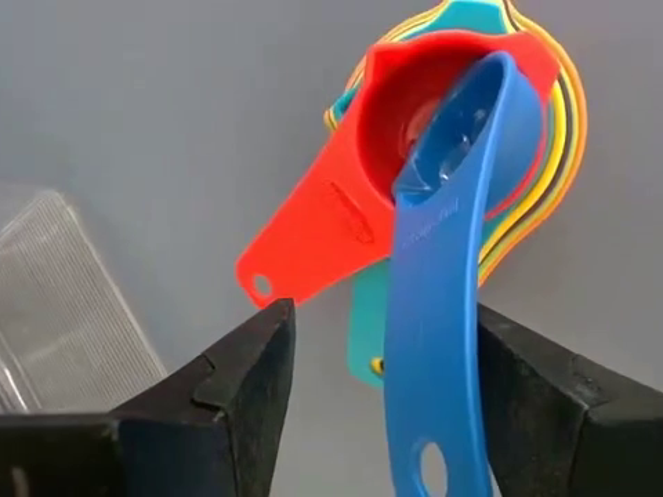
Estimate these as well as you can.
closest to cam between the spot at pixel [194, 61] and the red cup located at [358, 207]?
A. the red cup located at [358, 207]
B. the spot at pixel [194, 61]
A
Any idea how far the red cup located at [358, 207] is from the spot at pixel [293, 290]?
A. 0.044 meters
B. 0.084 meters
A
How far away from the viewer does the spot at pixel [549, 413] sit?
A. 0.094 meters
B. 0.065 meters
B
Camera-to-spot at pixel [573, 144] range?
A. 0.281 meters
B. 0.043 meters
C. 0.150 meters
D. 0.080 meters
C
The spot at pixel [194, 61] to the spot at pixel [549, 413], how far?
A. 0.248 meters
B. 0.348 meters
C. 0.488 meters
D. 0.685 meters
A
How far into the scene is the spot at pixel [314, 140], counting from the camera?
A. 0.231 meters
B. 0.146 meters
A
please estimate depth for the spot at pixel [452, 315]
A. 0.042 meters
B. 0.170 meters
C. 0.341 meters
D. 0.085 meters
D
